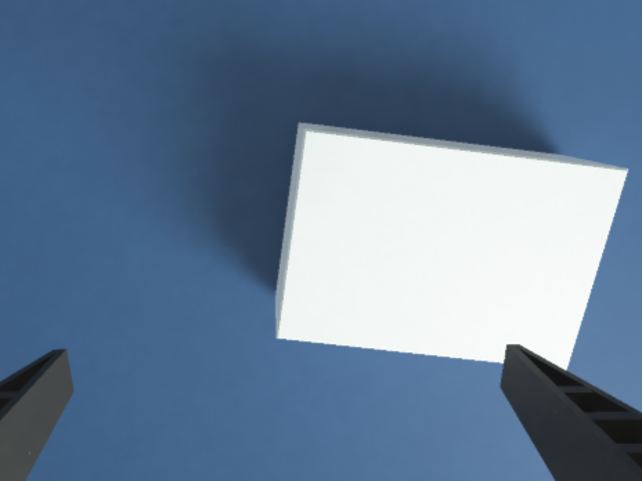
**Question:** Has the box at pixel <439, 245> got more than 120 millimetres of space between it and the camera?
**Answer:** yes

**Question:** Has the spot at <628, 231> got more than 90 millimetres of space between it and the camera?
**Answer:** yes

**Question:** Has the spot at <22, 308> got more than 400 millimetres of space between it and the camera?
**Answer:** no

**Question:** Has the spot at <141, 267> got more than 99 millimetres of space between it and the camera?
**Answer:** yes

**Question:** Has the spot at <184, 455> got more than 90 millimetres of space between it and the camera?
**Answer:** yes

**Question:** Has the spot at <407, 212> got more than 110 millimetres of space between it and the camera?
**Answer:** yes

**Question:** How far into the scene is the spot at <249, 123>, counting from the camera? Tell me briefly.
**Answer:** 179 millimetres.

